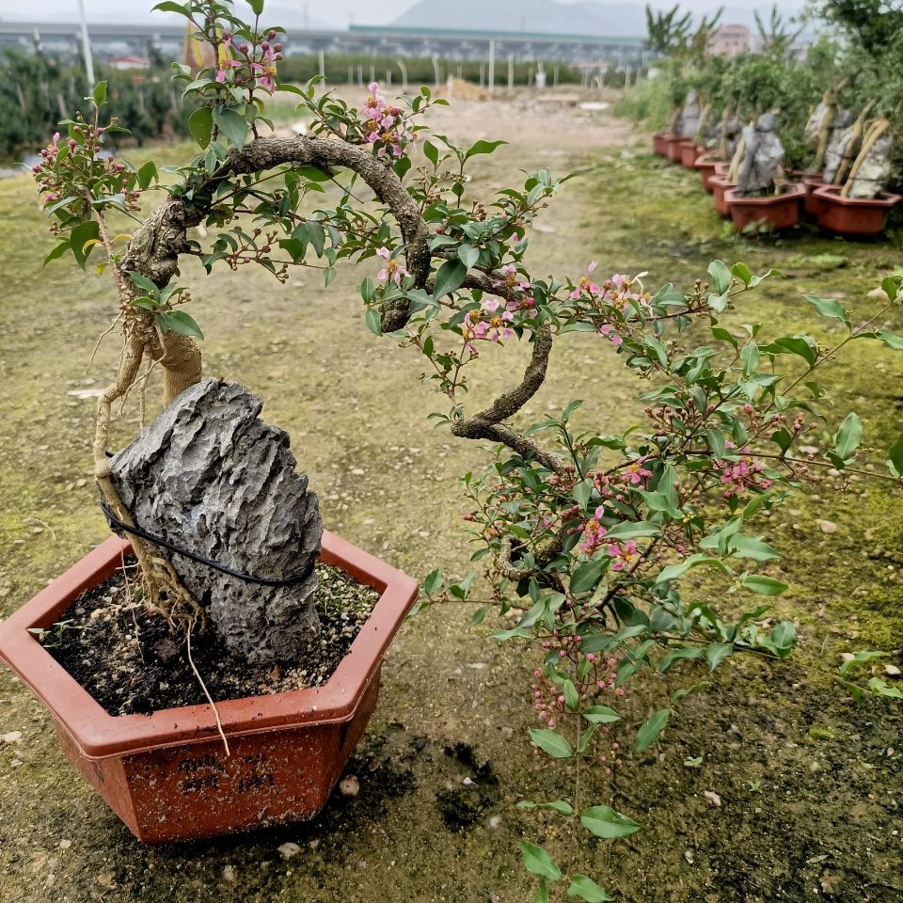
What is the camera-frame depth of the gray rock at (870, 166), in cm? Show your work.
Opposite edges: (890, 136), (859, 198)
True size across the view ≈ 43.6 cm
Size in pixels = √((890 - 859)² + (198 - 136)²) = 69 px
Focal length ≈ 730 px
Depth = focal length × true size / size in pixels = 730 × 43.6 / 69 = 461.3 cm
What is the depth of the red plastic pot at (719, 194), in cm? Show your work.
Opposite edges: (724, 176), (719, 216)
True size across the view ≈ 29.9 cm
Size in pixels = √((724 - 719)² + (216 - 176)²) = 40 px
Depth = focal length × true size / size in pixels = 730 × 29.9 / 40 = 545.7 cm
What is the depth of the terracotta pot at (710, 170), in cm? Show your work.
Opposite edges: (725, 160), (706, 191)
True size across the view ≈ 29.9 cm
Size in pixels = √((725 - 706)² + (191 - 160)²) = 36 px
Depth = focal length × true size / size in pixels = 730 × 29.9 / 36 = 606.3 cm
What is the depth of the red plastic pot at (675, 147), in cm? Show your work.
Opposite edges: (677, 136), (670, 161)
True size across the view ≈ 26.9 cm
Size in pixels = √((677 - 670)² + (161 - 136)²) = 26 px
Depth = focal length × true size / size in pixels = 730 × 26.9 / 26 = 755.3 cm
